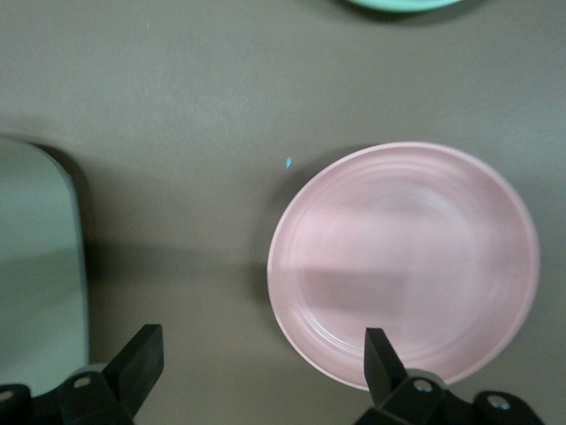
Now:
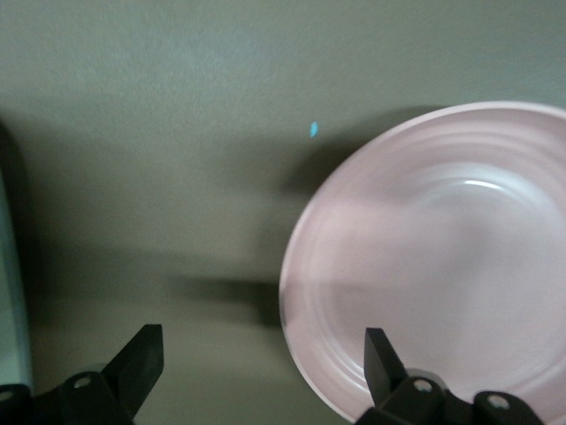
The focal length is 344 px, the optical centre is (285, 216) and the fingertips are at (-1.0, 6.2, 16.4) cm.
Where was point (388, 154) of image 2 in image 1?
[338, 177]
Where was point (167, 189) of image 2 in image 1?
[189, 206]
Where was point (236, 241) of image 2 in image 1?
[237, 241]
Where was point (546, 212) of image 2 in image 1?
[455, 216]
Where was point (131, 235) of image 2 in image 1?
[164, 238]
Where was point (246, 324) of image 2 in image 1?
[245, 301]
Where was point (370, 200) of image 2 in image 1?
[329, 209]
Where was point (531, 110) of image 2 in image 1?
[431, 148]
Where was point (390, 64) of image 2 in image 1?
[337, 117]
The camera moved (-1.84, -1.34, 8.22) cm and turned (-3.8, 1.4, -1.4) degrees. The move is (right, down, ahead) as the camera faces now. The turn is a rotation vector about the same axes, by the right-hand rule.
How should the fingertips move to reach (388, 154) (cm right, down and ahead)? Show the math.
Same point in image 1: (338, 177)
Lens distortion: small
With the camera's turn undone = (338, 177) rotated by (3.8, -1.4, 1.4) degrees = (331, 155)
Shift in x = 331 - 388 = -57 px
Pixels from centre = 331 - 285 = 46 px
Depth = (focal length · move right - pixels from centre · move ahead) / shift = (344 · (-1.84) - 46 · 8.22) / (-57) = (-632.96 - 378.12) / (-57) = -1011.08 / (-57) = 17.7 cm
Right of the camera = (x - centre x) · depth / focal length = (388 - 285) · 17.7 / 344 = 5.3 cm
Down from the camera = (y - centre y) · depth / focal length = (154 - 216) · 17.7 / 344 = -3.2 cm
Offset = (right, down, depth) - fingertips = (5.3, -3.2, 17.7) - (-1.0, 6.2, 16.4) = (6.3, -9.4, 1.3) cm
Is that point where the fingertips would close? no
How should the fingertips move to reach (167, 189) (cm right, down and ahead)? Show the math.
Same point in image 1: (189, 206)
Lens distortion: small, but the point shifts too little to triangulate reliably
Depth by eye ≈ 19.4 cm
Right of the camera = (x - centre x) · depth / focal length = (167 - 285) · 19.4 / 344 = -6.7 cm
Down from the camera = (y - centre y) · depth / focal length = (189 - 216) · 19.4 / 344 = -1.5 cm
Offset = (right, down, depth) - fingertips = (-6.7, -1.5, 19.4) - (-1.0, 6.2, 16.4) = (-5.7, -7.7, 3.0) cm
Is that point where the fingertips would close? no
